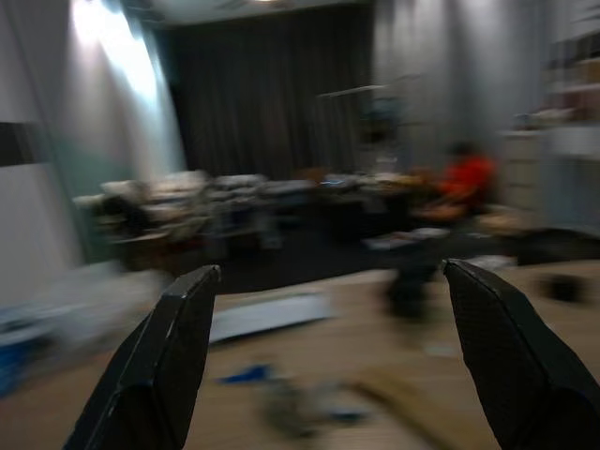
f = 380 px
what depth is the point at (366, 386) at
=> 42.2 centimetres
Q: distance between the point at (407, 427) and the point at (160, 383)?
=> 36.8 centimetres
Checking: how far is the point at (157, 312) from my camera right now?
=> 7.8 centimetres
Give me the range from the camera to the point at (160, 383).
=> 6.7 centimetres
What distance is the point at (285, 427) from the camera at?
=> 37.2 centimetres
Find the distance between the point at (484, 355) and the camera.
=> 8.4 centimetres
Estimate the distance between the camera and the point at (407, 427).
=> 36.6 centimetres
For this image, determine the depth of the point at (392, 418).
=> 37.8 centimetres
